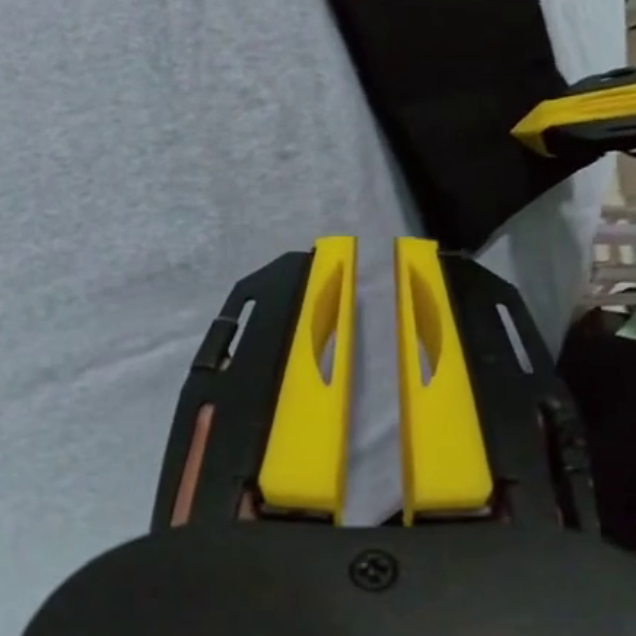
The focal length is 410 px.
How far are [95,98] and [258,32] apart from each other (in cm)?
10.0

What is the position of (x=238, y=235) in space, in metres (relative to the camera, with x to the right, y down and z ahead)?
(-0.044, -0.044, 0.218)

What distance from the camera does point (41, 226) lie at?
175 mm

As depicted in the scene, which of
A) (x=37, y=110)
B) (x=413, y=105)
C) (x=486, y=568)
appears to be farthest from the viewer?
(x=413, y=105)

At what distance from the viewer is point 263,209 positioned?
0.22 meters

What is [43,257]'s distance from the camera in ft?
0.58

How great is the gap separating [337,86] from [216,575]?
0.820 ft

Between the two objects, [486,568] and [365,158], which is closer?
[486,568]

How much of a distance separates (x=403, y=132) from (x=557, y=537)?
9.38 inches

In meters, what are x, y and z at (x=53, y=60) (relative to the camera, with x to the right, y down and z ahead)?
(-0.140, -0.121, 0.158)

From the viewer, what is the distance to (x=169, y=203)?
200 mm

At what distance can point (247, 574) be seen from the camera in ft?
0.18

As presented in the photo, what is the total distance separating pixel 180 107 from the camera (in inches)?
7.56

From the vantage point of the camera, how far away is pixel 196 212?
0.679ft

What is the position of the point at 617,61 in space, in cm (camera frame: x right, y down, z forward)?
(38.3, -32.1, 36.5)

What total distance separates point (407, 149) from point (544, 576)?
0.24m

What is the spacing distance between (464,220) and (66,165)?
243mm

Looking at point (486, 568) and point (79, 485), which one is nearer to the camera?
point (486, 568)

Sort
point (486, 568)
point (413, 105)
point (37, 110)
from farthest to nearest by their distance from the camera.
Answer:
point (413, 105), point (37, 110), point (486, 568)

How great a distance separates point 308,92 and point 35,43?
6.20 inches

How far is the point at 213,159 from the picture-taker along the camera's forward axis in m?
0.20

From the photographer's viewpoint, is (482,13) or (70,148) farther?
(482,13)

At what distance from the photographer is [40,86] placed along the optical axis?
0.16 metres
